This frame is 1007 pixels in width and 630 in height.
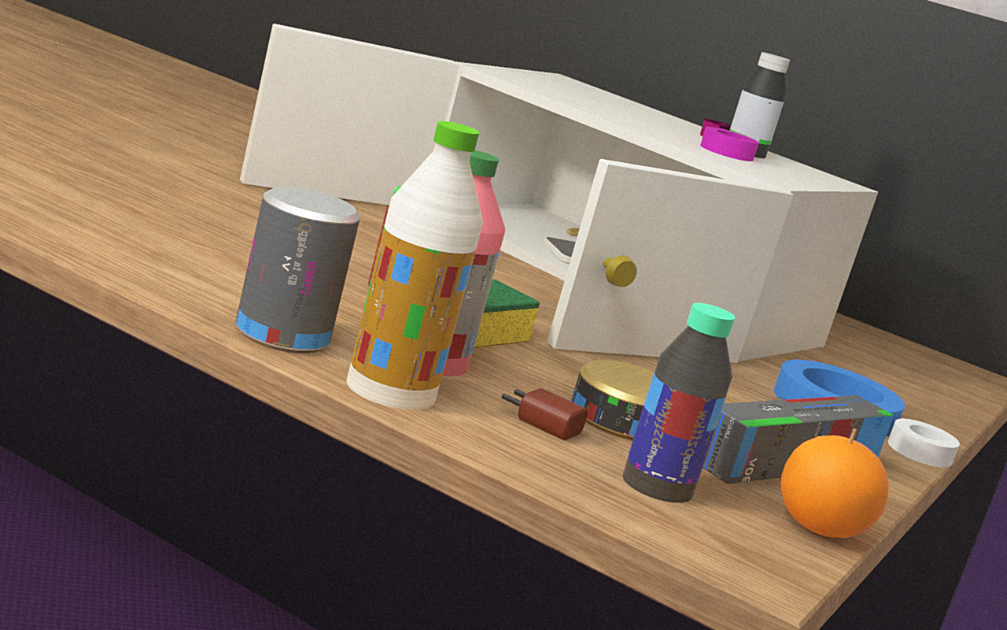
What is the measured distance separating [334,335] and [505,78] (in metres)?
0.507

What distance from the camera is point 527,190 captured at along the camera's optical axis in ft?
5.586

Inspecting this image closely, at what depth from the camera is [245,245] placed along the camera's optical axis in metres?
1.280

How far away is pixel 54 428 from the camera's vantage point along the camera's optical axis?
7.621 feet

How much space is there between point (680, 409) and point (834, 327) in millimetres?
679

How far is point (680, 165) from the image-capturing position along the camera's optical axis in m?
1.583

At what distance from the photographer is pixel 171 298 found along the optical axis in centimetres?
109.4

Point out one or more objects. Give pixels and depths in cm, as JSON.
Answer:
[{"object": "box", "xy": [782, 428], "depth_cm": 104.6}]

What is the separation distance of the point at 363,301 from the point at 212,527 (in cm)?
107.7

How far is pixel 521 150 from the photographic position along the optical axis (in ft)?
5.460

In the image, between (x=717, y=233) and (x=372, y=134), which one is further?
(x=372, y=134)

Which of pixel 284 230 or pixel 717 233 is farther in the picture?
pixel 717 233

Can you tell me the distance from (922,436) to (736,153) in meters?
0.350

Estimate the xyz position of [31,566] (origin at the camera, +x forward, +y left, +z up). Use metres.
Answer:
(2.059, 0.696, -0.370)

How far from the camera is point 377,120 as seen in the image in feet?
4.973

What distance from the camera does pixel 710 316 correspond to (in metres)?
0.940

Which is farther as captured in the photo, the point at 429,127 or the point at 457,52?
the point at 457,52

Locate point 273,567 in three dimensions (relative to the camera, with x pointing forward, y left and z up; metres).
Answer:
(2.130, 0.351, -0.384)
